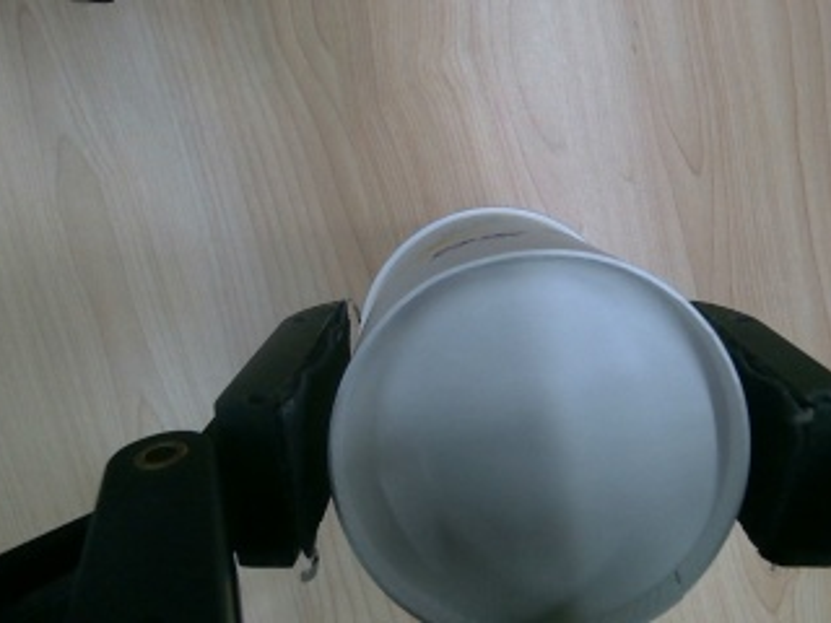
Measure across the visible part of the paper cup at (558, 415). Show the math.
Real size ≈ 5.4 cm
Opposite edges: (333, 415), (746, 415)
Size in the image = 746 - 333 = 413 px
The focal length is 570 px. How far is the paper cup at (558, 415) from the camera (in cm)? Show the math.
Distance from the camera = focal length × real size / size in the image = 570 × 5.4 / 413 = 7.5 cm
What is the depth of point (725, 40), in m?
0.257
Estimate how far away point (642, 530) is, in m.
0.075
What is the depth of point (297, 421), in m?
0.070
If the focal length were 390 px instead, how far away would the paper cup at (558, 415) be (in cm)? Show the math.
Distance from the camera = focal length × real size / size in the image = 390 × 5.4 / 413 = 5.1 cm
